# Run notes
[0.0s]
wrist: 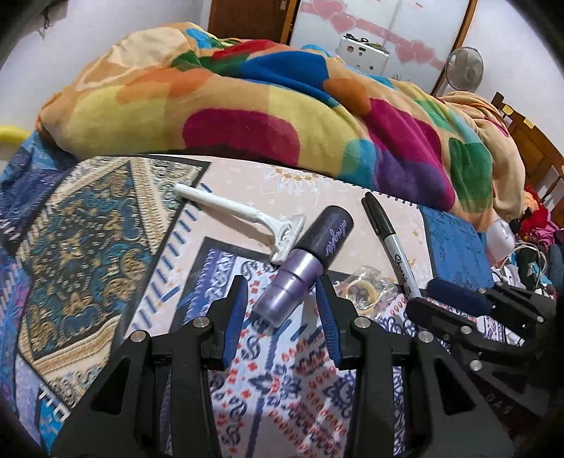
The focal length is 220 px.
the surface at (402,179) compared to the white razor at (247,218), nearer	the white razor at (247,218)
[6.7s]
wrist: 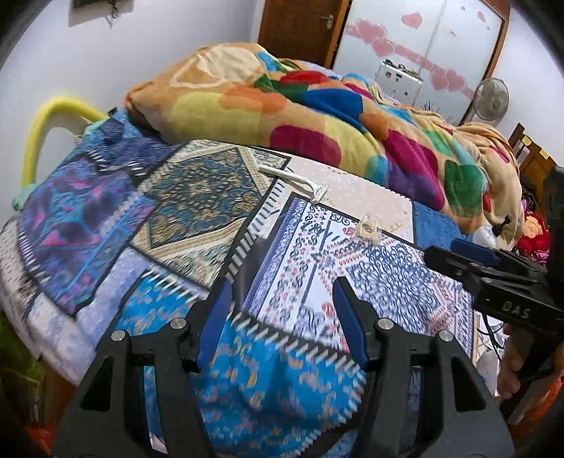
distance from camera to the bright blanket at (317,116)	37.6 centimetres
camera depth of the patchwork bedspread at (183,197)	26.2 centimetres
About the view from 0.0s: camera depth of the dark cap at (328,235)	13.1 centimetres
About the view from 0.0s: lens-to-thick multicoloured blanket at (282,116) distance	22.3 centimetres
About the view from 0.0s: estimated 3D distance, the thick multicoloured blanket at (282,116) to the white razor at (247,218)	14.5 centimetres
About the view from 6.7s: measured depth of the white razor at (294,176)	29.8 centimetres
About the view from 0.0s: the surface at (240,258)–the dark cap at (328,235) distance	5.8 centimetres
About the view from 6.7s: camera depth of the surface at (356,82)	69.8 centimetres
